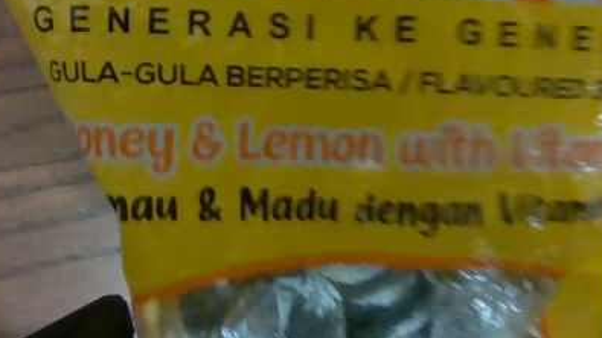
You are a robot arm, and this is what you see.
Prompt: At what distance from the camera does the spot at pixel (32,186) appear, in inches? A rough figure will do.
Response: 4 in from the camera.

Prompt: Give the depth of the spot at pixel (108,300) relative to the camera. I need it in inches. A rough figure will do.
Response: I'd estimate 4 in.

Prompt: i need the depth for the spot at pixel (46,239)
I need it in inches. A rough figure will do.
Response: Roughly 4 in.

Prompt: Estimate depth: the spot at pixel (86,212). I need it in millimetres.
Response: 110 mm from the camera.

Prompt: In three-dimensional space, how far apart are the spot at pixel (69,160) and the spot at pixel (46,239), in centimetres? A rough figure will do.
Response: About 2 cm, straight-line.

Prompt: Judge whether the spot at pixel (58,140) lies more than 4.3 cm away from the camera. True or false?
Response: true

